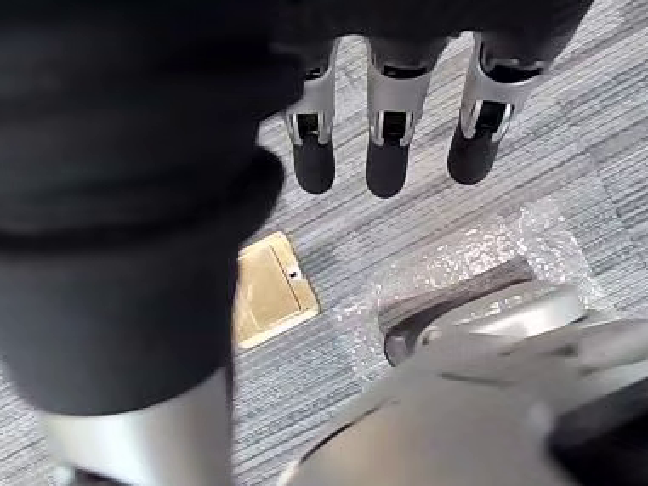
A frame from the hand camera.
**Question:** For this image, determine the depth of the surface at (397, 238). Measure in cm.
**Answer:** About 56.8 centimeters.

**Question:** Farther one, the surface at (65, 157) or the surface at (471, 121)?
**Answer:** The surface at (471, 121).

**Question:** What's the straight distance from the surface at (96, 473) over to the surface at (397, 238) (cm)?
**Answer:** About 51.6 centimeters.

